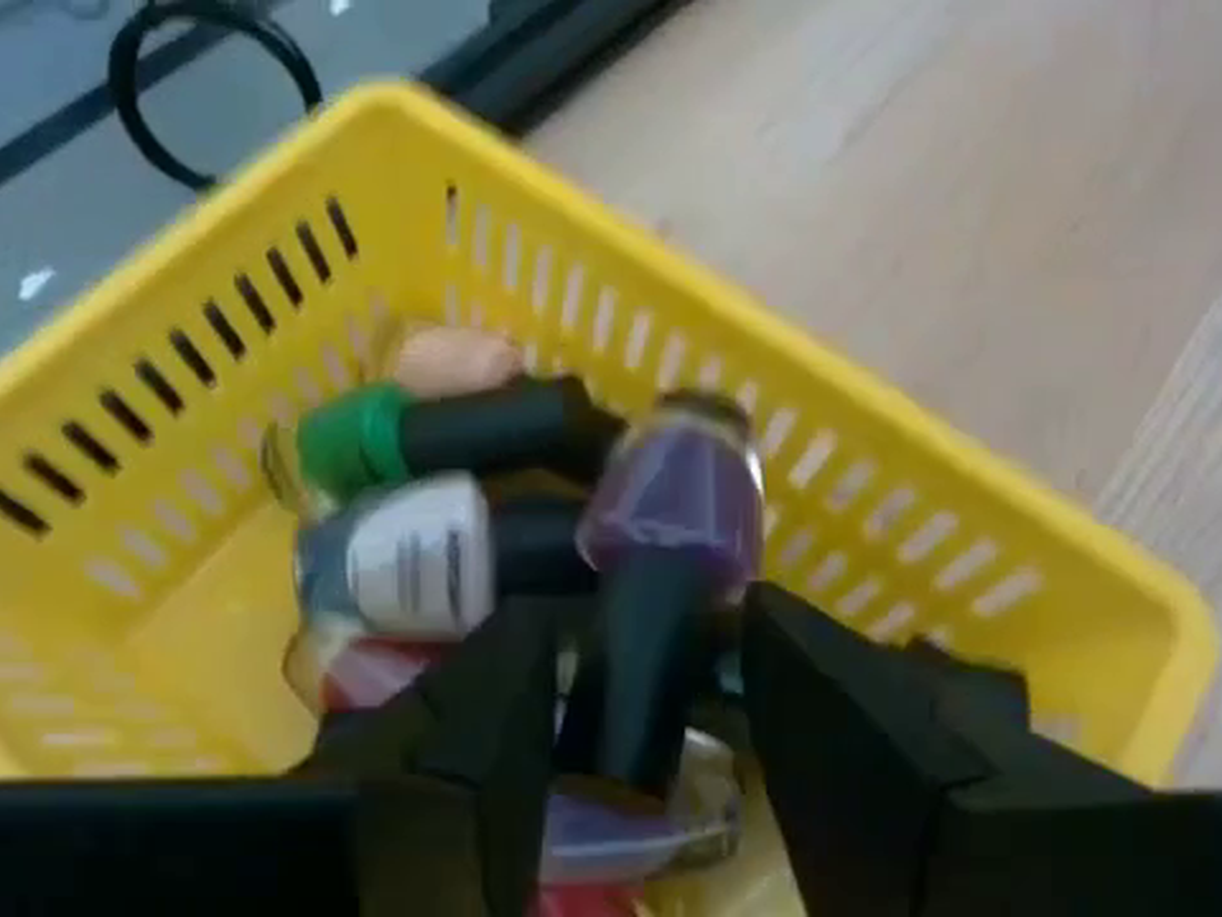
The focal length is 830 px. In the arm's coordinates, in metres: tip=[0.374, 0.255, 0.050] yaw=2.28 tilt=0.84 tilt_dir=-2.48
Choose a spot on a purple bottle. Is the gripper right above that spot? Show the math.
Purple bottle: pixel (665, 533)
Where the gripper would land: (641, 621)
Error right in the image ≈ 0.004 m
Error up in the image ≈ 0.012 m
Image right, in the arm's axes = (cos(yaw), sin(yaw)) = (cos(2.28), sin(2.28)) = (-0.651, 0.759)
Image up, in the arm's axes = (-sin(yaw), cos(yaw)) = (-0.759, -0.651)
Move = error right * image right + error up * image up = 0.004 * (-0.651, 0.759) + 0.012 * (-0.759, -0.651) = (-0.012, -0.005) m
Target = tip + move = (0.374, 0.255) + (-0.012, -0.005) = (0.362, 0.250) m
Distance to move = sqrt((-0.012)^2 + (-0.005)^2) = 0.013 m
Lined up (within 0.02 m)? 0.013 < 0.02, so yes
